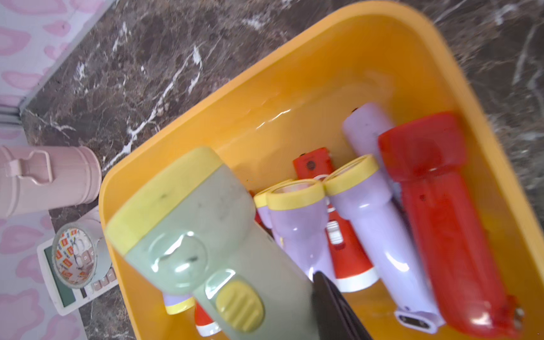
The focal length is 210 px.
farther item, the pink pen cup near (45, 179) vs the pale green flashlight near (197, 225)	the pink pen cup
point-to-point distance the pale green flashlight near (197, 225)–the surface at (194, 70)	0.263 metres
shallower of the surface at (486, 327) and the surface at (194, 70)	the surface at (486, 327)
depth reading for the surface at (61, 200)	0.322 metres
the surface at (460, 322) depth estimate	0.138 metres
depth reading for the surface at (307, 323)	0.074 metres
